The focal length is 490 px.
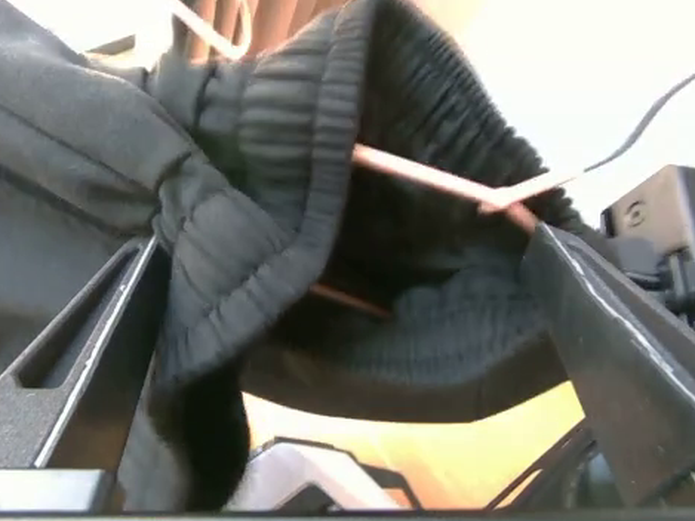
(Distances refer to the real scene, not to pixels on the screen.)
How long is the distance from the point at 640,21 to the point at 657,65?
3.95 inches

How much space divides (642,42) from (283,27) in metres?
0.814

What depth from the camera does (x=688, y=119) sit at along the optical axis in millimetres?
1083

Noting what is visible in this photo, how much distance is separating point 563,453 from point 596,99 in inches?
39.23

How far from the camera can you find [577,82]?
3.993 feet

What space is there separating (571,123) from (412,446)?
933 millimetres

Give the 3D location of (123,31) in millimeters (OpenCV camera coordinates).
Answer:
(-598, -611, 1243)

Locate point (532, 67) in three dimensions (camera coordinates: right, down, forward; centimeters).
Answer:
(48.0, -50.5, 128.5)

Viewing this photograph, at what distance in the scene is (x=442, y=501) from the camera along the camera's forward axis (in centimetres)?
122.4

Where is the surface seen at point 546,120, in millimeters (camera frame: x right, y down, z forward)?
(532, -378, 1331)

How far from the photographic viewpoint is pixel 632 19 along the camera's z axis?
1.068 metres

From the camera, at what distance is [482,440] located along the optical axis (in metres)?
1.317

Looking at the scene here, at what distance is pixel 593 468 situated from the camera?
49.4 centimetres

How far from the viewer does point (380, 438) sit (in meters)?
1.225

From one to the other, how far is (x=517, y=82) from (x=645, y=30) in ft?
1.068

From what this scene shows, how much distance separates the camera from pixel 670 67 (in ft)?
3.490

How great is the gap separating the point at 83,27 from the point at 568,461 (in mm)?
1402

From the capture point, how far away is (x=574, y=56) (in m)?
1.194
